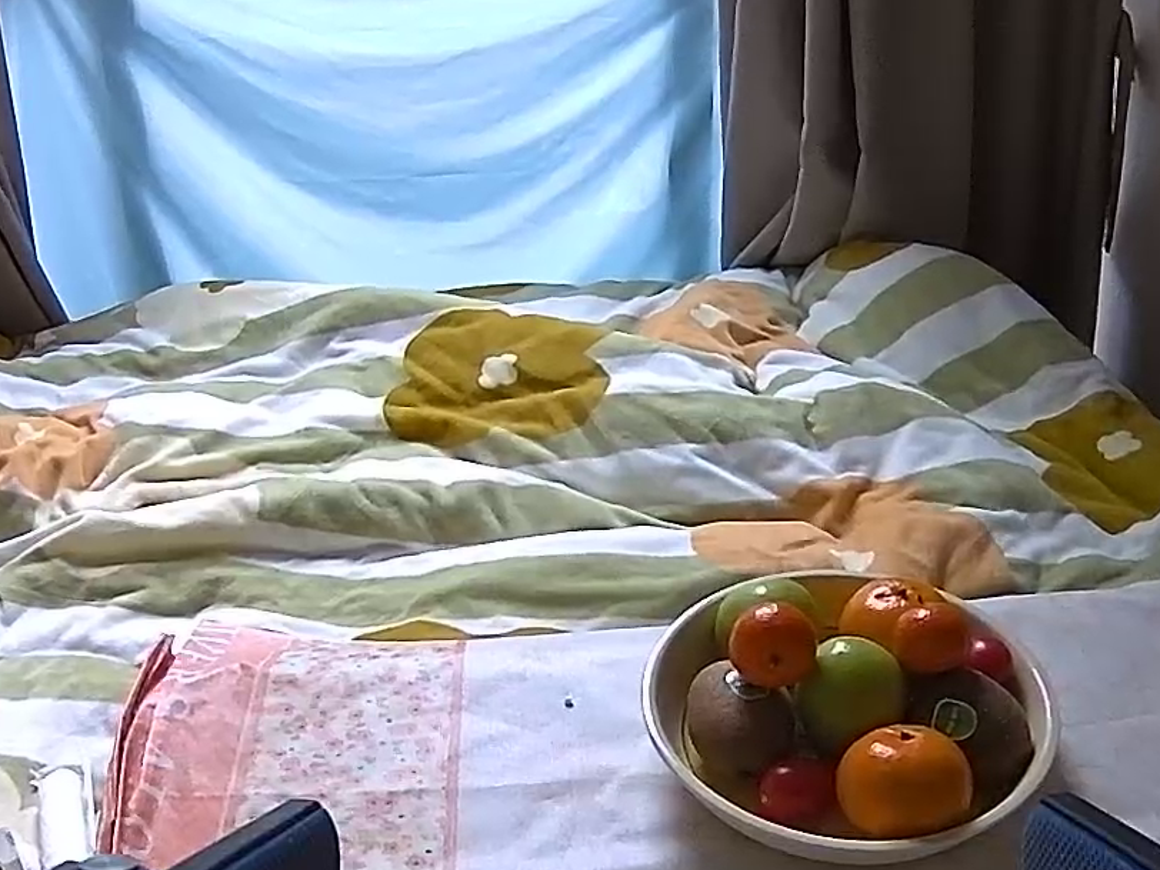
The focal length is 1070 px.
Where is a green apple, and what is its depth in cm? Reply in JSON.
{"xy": [850, 693], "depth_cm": 48.5}
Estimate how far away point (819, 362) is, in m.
1.282
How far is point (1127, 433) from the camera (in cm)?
111.9
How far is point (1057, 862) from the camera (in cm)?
12.7
